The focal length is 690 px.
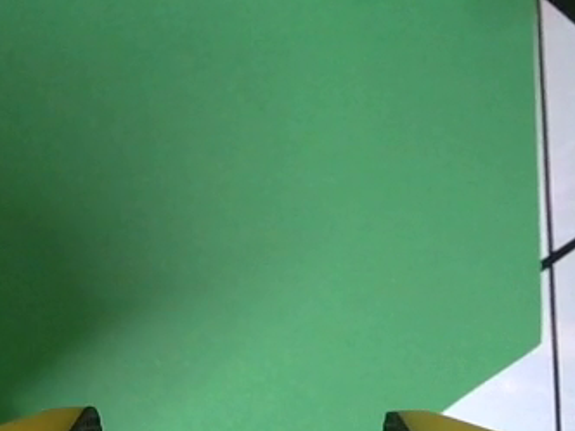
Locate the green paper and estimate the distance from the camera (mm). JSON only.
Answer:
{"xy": [115, 118], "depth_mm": 105}

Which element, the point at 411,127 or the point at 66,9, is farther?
the point at 411,127

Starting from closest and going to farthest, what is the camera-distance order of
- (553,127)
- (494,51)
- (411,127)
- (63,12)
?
(63,12) < (411,127) < (494,51) < (553,127)

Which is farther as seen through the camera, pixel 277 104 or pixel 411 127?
pixel 411 127

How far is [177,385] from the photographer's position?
0.118m

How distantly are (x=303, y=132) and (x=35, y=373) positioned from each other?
0.068 metres

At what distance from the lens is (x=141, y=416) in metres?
0.113

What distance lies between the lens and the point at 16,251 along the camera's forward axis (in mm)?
95

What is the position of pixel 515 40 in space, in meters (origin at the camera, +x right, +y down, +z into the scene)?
(0.064, -0.049, 0.196)

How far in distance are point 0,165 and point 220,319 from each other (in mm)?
50

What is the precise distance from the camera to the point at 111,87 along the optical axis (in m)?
0.104

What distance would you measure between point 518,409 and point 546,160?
0.077 metres

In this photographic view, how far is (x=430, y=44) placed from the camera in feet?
0.539

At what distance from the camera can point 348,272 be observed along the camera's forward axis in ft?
0.494

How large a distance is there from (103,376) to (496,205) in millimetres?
127

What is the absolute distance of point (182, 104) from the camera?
0.375 feet

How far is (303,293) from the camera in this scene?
14.1 cm

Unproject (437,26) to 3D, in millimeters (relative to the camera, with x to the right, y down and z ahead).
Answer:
(36, -45, 166)
